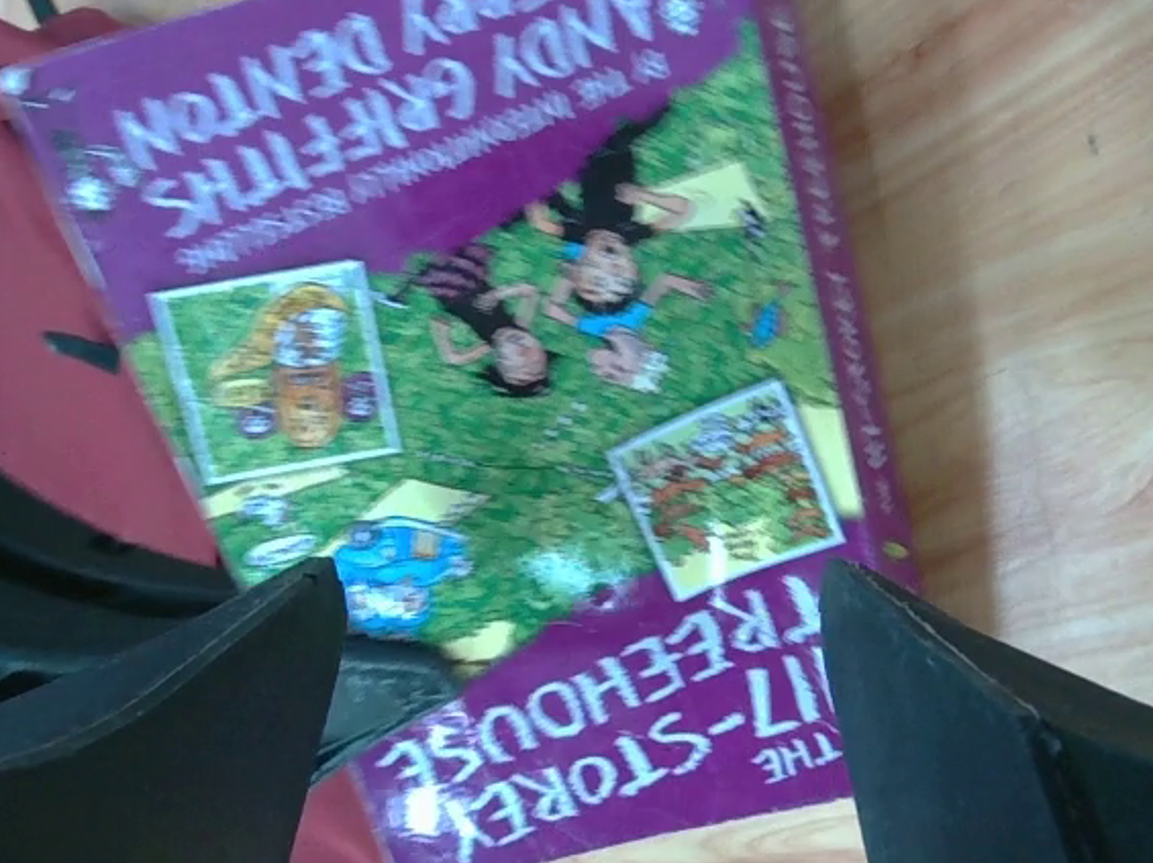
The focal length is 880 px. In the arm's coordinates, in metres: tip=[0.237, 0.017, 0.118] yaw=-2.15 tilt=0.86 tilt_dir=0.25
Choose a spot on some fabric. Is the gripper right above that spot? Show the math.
Fabric: at (39, 411)
Going straight down, the gripper lands at: (700, 494)
Gap right in the picture ≈ -0.421 m
Gap up in the picture ≈ -0.058 m (measured in the arm's xy plane; from this camera angle, the point appears above the landing spot)
Picture right, in the arm's axes = (cos(yaw), sin(yaw)) = (cos(-2.15), sin(-2.15)) = (-0.547, -0.837)
Picture up, in the arm's axes = (-sin(yaw), cos(yaw)) = (0.837, -0.547)
Move = gap right × picture right + gap up × picture up = -0.421 × (-0.547, -0.837) + (-0.058) × (0.837, -0.547) = (0.182, 0.384) m
New position = tip + move = (0.237, 0.017) + (0.182, 0.384) = (0.419, 0.401) m
Distance to move = √(0.182² + 0.384²) = 0.425 m
Lined up (within 0.02 m)? 0.425 ≥ 0.02, so no
